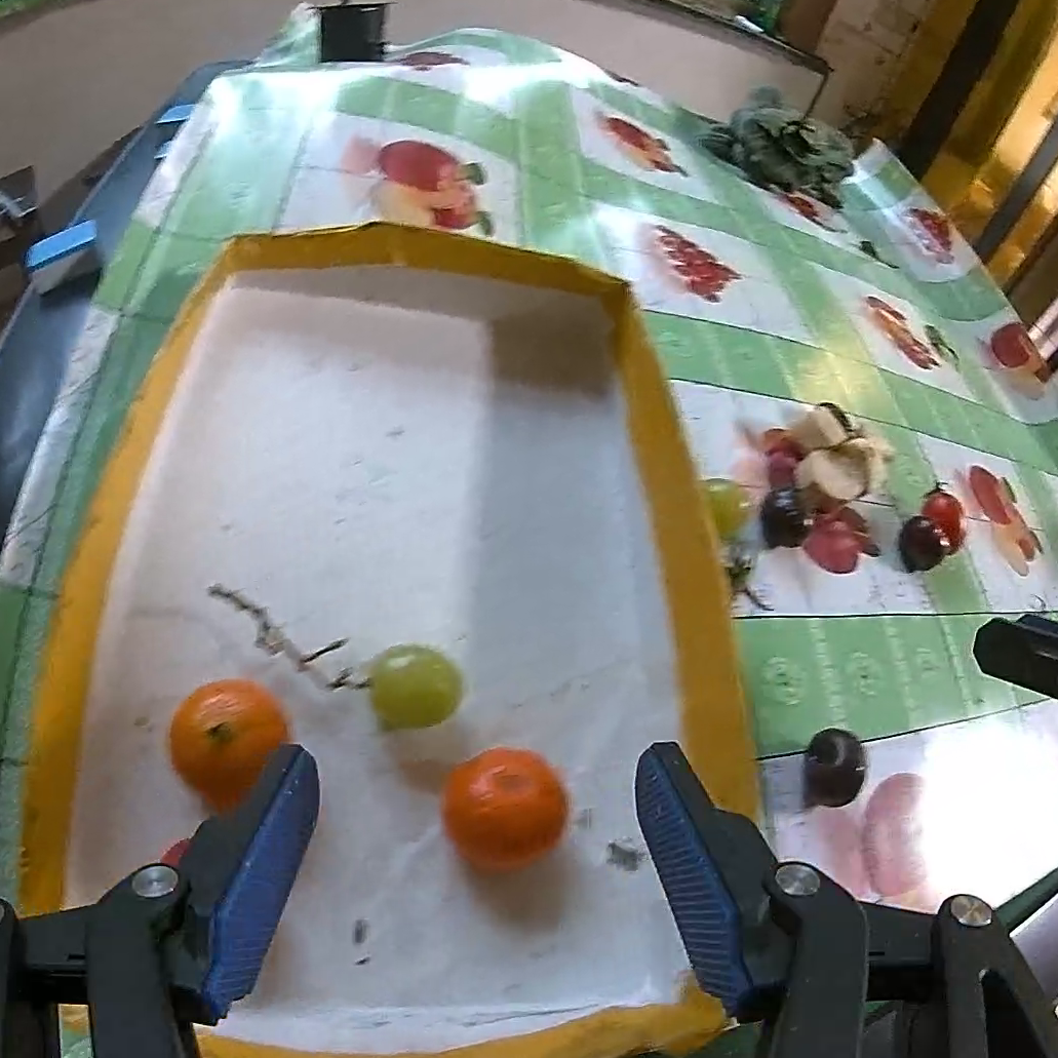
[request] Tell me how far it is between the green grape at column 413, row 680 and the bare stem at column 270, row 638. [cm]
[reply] Roughly 5.2 centimetres.
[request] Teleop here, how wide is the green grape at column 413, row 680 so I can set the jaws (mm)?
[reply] I'd say 28 millimetres.
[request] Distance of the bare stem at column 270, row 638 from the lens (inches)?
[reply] The camera is 7.7 inches from the bare stem at column 270, row 638.
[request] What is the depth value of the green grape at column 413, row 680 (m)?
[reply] About 0.180 metres.
